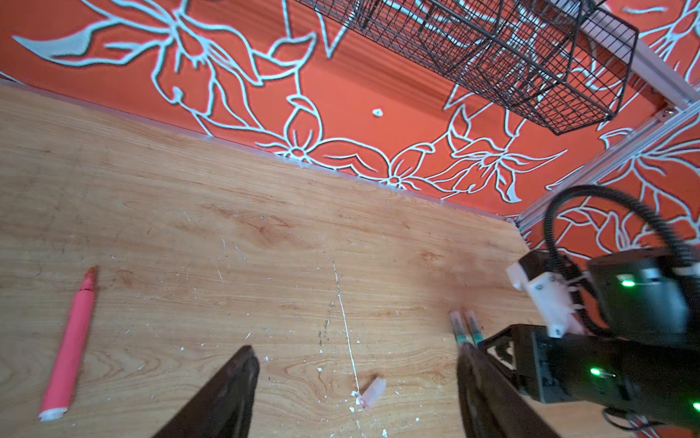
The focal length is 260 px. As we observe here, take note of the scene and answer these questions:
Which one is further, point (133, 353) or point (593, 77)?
point (593, 77)

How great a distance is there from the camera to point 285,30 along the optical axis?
368 mm

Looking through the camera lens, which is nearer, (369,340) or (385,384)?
(385,384)

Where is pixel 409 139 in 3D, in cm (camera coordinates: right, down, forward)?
(12.5, -15.6, 53.1)

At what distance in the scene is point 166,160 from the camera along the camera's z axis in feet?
1.286

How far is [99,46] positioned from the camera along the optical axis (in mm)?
360

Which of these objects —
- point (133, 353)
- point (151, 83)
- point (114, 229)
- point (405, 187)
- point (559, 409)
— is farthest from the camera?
point (405, 187)

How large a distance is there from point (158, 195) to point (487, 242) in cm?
66.1

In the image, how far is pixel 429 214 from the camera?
0.594 meters

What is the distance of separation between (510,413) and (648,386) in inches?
9.50

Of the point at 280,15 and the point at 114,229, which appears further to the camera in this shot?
the point at 280,15

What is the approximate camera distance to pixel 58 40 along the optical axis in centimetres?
35.0

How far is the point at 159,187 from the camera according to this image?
36.4cm

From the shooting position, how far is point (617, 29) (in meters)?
0.364

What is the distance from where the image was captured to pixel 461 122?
513mm

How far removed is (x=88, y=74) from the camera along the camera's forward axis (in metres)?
0.384

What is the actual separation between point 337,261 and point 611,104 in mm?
627

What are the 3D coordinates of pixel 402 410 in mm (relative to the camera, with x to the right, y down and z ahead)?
(67, 225, 332)

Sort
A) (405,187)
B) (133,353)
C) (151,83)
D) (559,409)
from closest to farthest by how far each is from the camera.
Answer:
(133,353), (151,83), (559,409), (405,187)

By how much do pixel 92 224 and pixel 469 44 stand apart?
56.3cm

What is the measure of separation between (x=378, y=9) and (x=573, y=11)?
278mm

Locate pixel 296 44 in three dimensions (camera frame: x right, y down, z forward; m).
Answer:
(-0.080, -0.247, 0.383)

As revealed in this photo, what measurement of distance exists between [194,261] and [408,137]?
0.428 meters
